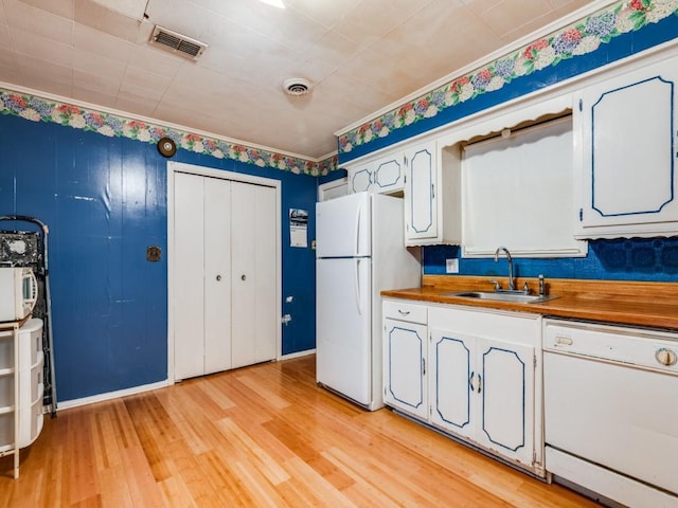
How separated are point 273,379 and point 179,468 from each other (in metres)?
1.42

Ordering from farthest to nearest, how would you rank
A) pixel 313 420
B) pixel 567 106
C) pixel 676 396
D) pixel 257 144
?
pixel 257 144 → pixel 313 420 → pixel 567 106 → pixel 676 396

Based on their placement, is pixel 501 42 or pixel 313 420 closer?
pixel 501 42

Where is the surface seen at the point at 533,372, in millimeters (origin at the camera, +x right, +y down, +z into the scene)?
(975, 592, 1725)

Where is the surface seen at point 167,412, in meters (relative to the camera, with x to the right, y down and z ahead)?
(-1.30, 1.21, 2.62)

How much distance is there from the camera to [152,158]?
123 inches

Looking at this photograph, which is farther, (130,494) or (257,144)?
(257,144)

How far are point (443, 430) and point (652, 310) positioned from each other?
1319 mm

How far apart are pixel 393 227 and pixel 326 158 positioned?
182 centimetres

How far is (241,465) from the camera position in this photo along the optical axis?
193 centimetres

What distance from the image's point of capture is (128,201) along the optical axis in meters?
2.97

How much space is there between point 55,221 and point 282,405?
2.26 metres

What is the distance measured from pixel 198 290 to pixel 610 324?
10.4ft

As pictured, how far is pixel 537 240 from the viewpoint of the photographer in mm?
2256

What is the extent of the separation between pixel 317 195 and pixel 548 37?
2.84 meters

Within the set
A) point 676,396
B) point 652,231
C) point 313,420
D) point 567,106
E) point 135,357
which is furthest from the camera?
point 135,357

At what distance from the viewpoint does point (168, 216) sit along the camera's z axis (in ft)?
10.4

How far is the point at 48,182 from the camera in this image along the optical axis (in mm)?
2633

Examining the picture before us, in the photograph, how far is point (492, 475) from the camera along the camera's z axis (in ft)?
5.87

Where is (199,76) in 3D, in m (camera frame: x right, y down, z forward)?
(-0.95, -1.21, 2.35)

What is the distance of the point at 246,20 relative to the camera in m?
1.79

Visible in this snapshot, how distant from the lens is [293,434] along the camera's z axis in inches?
89.2
